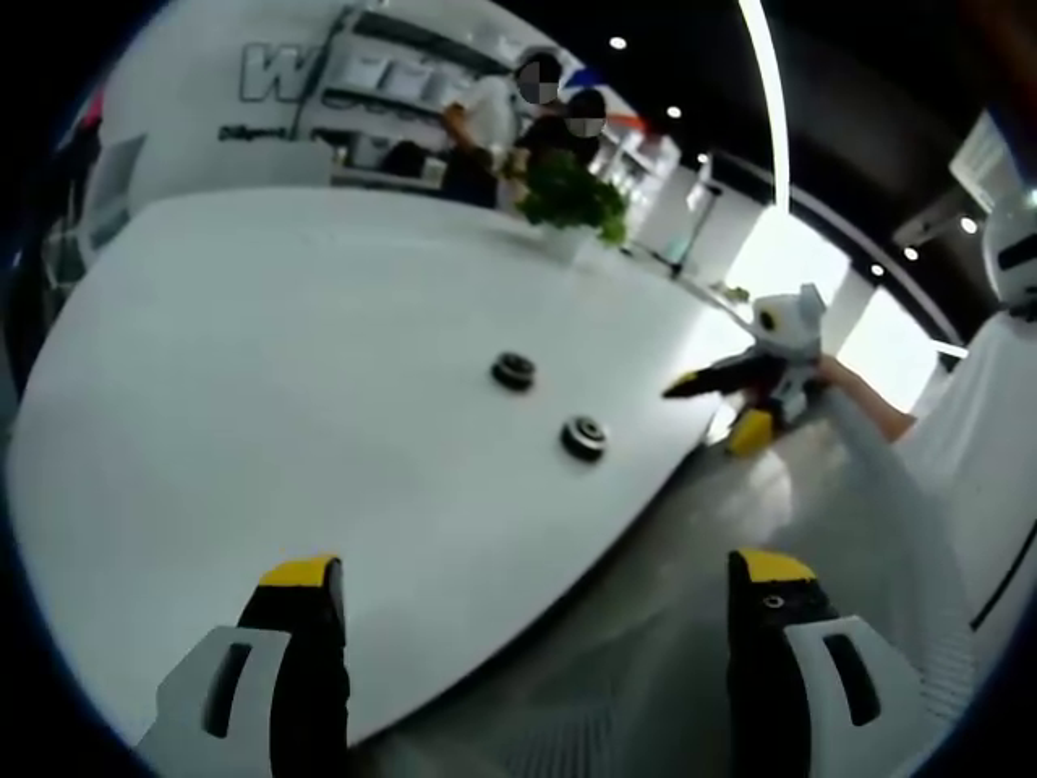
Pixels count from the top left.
Which is farther from the spot the photo was taken from, the small metal wheel seen at (585, 438) or the potted plant seen at (571, 201)?
The potted plant.
Looking at the small metal wheel seen at (585, 438), how wide is it? Round it.
4 cm.
